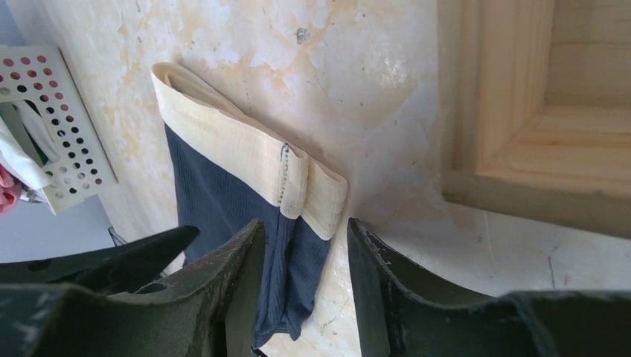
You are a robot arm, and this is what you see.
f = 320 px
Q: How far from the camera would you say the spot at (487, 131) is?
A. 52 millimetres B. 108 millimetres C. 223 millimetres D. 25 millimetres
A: A.
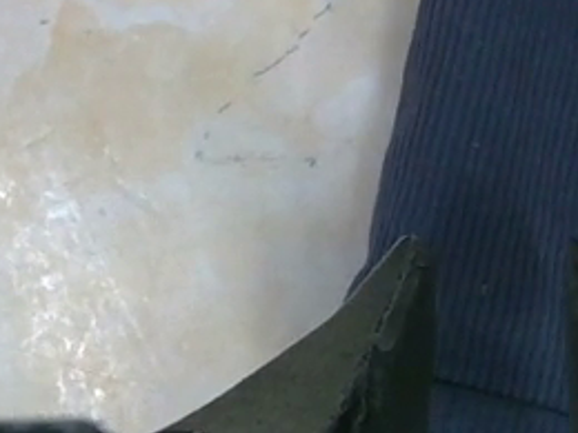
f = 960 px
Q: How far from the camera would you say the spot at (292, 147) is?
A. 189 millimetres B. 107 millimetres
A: A.
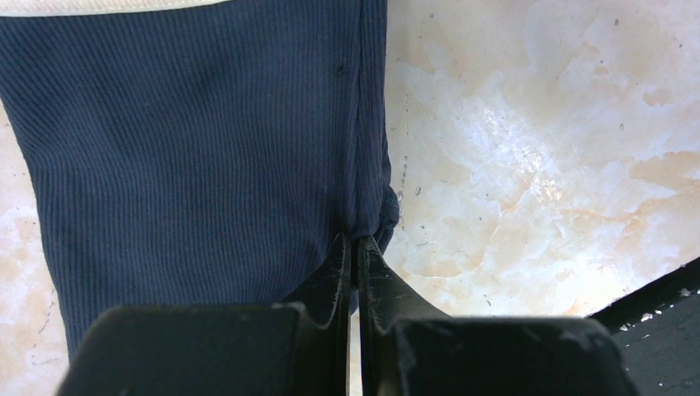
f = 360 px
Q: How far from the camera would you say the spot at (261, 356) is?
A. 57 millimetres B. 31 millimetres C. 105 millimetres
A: B.
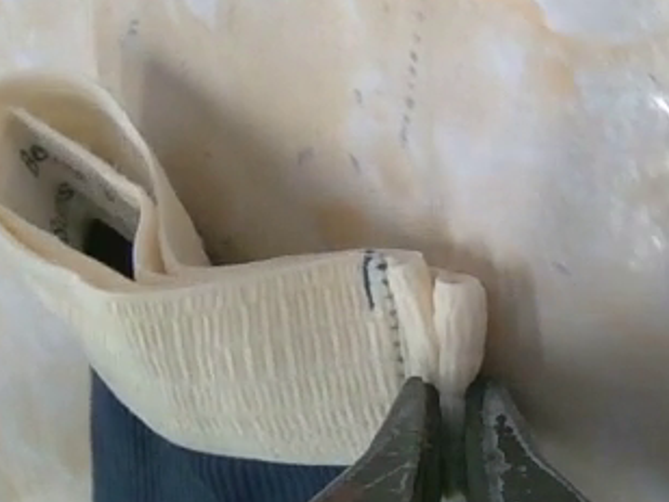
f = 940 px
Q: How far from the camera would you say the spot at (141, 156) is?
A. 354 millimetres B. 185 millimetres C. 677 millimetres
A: B.
